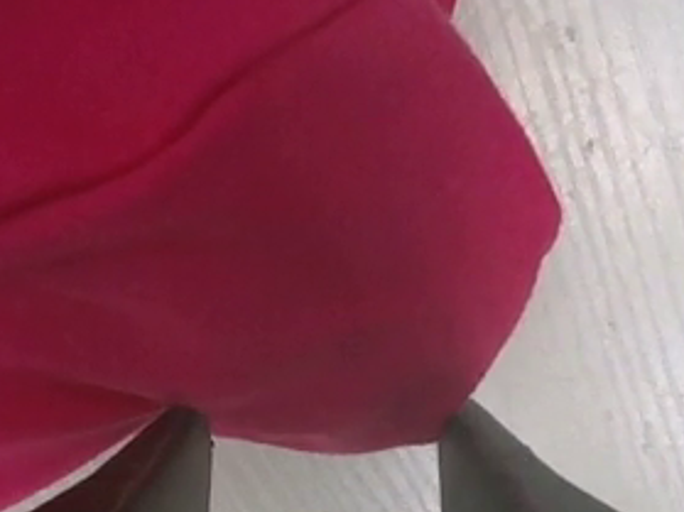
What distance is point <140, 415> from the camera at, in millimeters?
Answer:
around 141 millimeters
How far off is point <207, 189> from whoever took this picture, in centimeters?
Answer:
around 11.5 centimeters
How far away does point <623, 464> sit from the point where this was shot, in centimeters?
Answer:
around 17.7 centimeters
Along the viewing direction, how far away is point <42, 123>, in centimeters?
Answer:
around 11.2 centimeters
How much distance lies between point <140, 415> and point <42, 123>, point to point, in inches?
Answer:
around 1.9 inches
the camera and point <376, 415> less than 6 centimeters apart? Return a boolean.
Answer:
false
